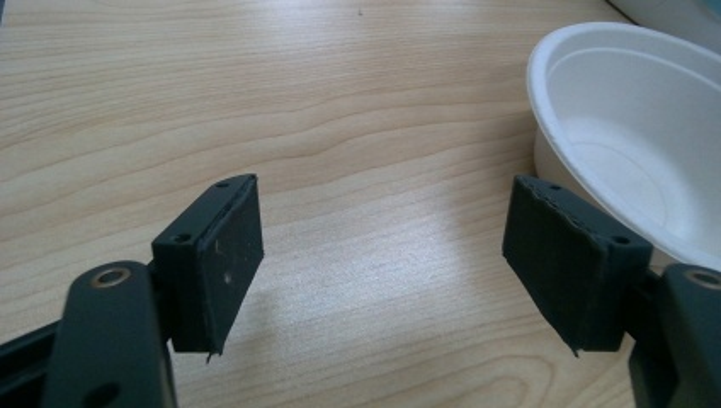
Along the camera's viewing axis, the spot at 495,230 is 0.163 meters out.
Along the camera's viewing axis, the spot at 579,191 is 0.142 meters out.
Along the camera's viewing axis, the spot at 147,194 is 0.147 meters out.
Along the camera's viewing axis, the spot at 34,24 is 0.183 meters out.
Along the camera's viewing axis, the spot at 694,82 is 0.181 meters out.
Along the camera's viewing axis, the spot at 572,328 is 0.081 meters out.
